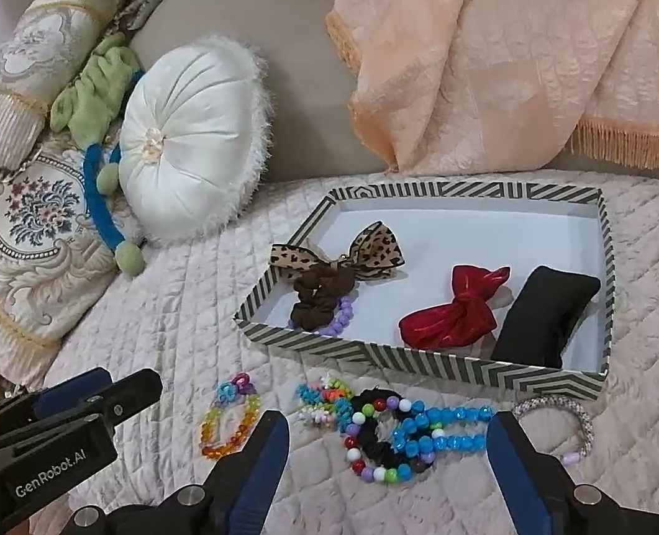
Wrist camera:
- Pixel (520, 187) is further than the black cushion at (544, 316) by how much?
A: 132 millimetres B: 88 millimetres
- A
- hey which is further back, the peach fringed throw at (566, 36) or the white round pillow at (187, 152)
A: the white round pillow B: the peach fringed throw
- A
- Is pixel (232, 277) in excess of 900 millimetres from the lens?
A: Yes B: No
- B
